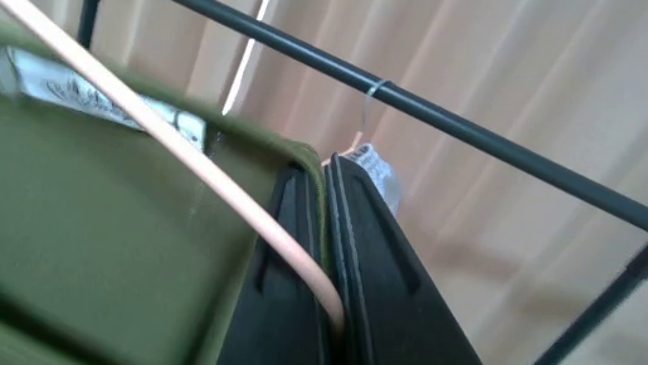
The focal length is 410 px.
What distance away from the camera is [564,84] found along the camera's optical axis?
0.572 metres

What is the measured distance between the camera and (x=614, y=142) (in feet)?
1.968

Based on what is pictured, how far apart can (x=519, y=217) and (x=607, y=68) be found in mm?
235

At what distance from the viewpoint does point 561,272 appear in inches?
28.09

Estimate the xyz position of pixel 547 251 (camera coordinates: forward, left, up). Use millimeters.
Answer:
(698, -366, -113)

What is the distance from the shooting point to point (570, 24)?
0.541 m

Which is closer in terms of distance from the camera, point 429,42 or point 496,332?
point 429,42

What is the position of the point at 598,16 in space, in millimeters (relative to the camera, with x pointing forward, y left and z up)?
(534, -338, 205)

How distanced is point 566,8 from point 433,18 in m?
0.159

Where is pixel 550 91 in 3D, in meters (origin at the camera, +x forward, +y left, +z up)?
(0.578, -0.305, 0.123)

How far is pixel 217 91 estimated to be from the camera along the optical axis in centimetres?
69.6

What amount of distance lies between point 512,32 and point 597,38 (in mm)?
102

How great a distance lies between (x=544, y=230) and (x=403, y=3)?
41.7 cm

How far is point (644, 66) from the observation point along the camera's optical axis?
553mm

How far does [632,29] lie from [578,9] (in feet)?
0.232

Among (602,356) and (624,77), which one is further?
(602,356)

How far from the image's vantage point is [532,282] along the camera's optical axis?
0.729 meters

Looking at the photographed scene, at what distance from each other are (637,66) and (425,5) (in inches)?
10.98

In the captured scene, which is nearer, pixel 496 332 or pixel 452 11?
pixel 452 11

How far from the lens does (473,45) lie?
564 mm

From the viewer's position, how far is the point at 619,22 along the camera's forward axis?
1.752ft
